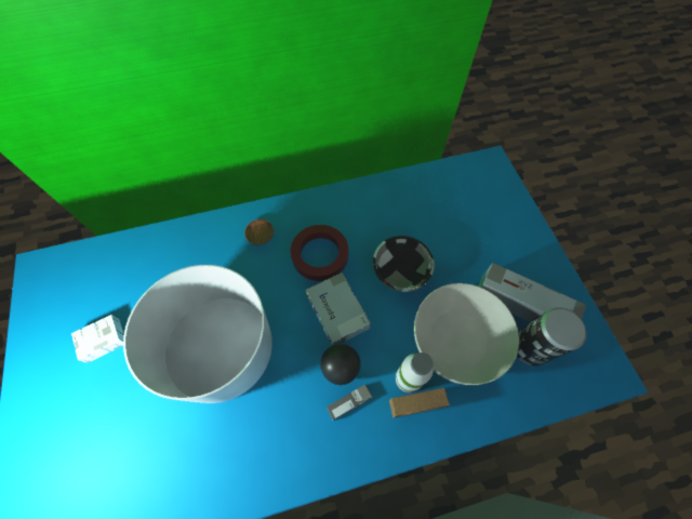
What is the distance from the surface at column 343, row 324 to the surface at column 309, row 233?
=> 0.20 meters.
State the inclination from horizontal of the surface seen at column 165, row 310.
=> 86°.
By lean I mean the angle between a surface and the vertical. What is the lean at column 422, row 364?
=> 90°.
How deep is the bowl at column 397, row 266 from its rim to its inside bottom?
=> 0.03 meters.
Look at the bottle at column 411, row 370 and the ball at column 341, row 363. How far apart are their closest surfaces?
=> 0.06 meters.
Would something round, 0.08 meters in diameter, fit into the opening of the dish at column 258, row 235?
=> No.
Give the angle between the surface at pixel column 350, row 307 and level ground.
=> 0°.
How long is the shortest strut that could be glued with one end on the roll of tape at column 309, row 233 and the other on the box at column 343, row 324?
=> 0.01 meters.
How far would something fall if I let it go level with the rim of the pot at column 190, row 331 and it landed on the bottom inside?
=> 0.12 meters.
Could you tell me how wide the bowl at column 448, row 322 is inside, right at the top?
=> 0.17 meters.
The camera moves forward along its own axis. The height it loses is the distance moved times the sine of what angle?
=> 64°.
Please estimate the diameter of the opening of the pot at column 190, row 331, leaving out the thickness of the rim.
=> 0.20 meters.
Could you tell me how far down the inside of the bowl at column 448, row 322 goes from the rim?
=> 0.05 meters.
